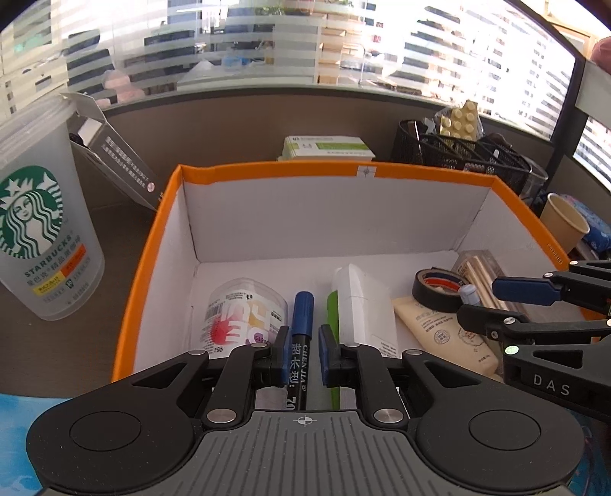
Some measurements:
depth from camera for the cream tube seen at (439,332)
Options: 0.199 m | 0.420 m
0.199 m
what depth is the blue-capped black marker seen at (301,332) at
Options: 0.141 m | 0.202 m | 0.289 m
0.202 m
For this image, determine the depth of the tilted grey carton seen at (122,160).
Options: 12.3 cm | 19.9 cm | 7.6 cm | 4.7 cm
19.9 cm
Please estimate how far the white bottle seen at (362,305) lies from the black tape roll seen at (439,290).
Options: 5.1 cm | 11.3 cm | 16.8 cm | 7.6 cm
7.6 cm
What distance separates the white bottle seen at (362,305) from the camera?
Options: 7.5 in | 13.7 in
7.5 in
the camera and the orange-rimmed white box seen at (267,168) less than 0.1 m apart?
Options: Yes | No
No
